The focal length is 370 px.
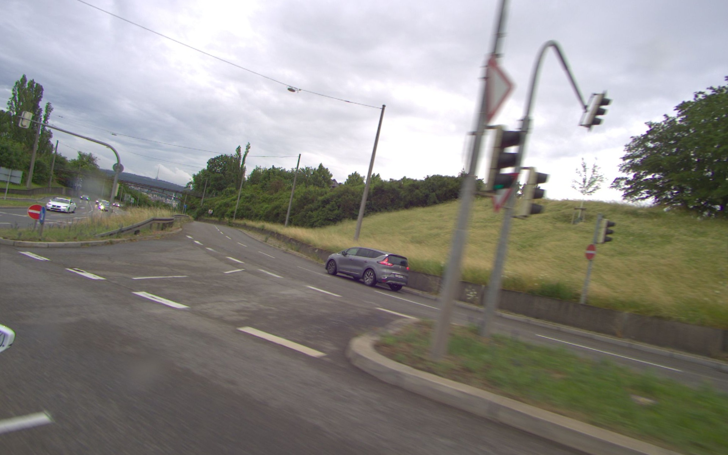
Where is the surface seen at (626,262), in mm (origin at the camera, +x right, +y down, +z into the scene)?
(11534, 1051, 16540)

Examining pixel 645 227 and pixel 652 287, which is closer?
pixel 652 287

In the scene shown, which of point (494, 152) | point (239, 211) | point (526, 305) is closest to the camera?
point (494, 152)

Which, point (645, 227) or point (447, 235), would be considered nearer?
point (645, 227)

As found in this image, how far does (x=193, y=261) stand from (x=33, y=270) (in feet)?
16.6

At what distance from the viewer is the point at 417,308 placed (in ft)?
36.7

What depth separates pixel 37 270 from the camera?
26.6 ft

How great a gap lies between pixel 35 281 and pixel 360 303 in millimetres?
6544

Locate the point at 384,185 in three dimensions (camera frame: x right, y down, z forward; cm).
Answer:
(230, -603, 4534)

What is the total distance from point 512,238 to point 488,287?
881 cm

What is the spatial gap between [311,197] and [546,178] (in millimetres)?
47226

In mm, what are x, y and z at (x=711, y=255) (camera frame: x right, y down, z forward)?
(15467, 769, 16722)

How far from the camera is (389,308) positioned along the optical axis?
9.74 meters

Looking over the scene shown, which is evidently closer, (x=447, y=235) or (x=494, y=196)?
(x=494, y=196)

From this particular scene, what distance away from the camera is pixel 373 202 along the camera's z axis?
45.4 metres

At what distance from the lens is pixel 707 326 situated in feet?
37.9

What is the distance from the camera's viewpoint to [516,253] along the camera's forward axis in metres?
19.7

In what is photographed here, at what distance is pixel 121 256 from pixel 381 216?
30.3 meters

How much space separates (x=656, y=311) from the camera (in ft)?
39.1

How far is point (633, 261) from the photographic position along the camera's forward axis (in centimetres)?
1645

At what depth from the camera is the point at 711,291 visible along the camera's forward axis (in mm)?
11666

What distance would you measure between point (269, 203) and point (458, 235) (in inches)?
2917

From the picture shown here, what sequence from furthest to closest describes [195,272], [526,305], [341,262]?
[341,262], [526,305], [195,272]
